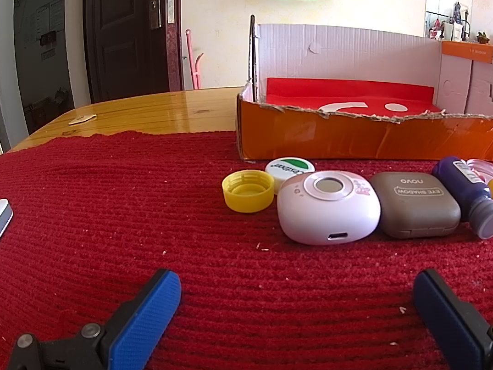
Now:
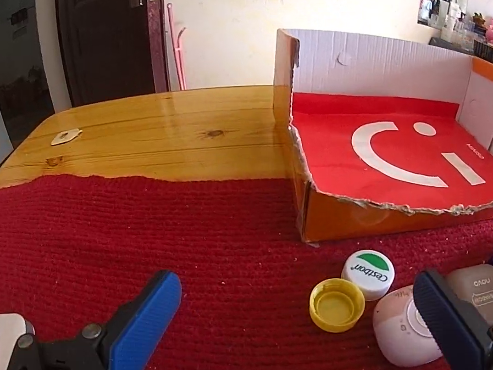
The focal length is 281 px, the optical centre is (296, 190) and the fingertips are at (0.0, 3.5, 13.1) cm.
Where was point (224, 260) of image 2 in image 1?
[173, 169]
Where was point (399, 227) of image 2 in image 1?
[337, 152]
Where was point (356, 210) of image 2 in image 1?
[278, 118]
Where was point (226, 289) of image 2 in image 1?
[166, 185]
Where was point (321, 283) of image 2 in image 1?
[239, 173]
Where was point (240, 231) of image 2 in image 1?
[194, 155]
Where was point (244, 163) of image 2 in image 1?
[218, 125]
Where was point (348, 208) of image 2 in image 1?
[271, 115]
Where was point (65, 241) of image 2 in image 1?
[60, 166]
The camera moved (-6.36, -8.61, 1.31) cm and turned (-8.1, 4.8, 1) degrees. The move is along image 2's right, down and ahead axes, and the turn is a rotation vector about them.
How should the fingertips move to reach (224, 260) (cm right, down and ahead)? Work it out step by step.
Same point in image 1: (173, 169)
Lens distortion: small
Without the rotation = (173, 169) rotated by (8.1, -4.8, -1) degrees = (140, 129)
Parallax in y = 129 − 260 = -131 px
Pixels from centre = 129 − 190 = -61 px
Depth = (focal length × move down − pixels from centre × move ahead) / parallax = (281 × (-8.61) − (-61) × 1.31) / (-131) = (-2419.41 − (-79.91)) / (-131) = -2339.5 / (-131) = 17.9 cm
Right of the camera ≈ -4.8 cm
Down from the camera ≈ 4.6 cm
Offset = (right, down, depth) − fingertips = (-4.8, 4.6, 17.9) − (0.0, 3.5, 13.1) = (-4.8, 1.1, 4.8) cm
Between the fingers? no
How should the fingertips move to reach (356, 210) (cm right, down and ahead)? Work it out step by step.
Same point in image 1: (278, 118)
Lens distortion: small
Without the rotation = (278, 118) rotated by (8.1, -4.8, -1) degrees = (251, 73)
Parallax in y = 73 − 210 = -137 px
Pixels from centre = 73 − 190 = -117 px
Depth = (focal length × move down − pixels from centre × move ahead) / parallax = (281 × (-8.61) − (-117) × 1.31) / (-137) = (-2419.41 − (-153.27)) / (-137) = -2266.14 / (-137) = 16.5 cm
Right of the camera = (x − centre x) × depth / focal length = (356 − 296) × 16.5 / 281 = 3.5 cm
Down from the camera = (y − centre y) × depth / focal length = (210 − 190) × 16.5 / 281 = 1.2 cm
Offset = (right, down, depth) − fingertips = (3.5, 1.2, 16.5) − (0.0, 3.5, 13.1) = (3.5, -2.3, 3.4) cm
Between the fingers? no
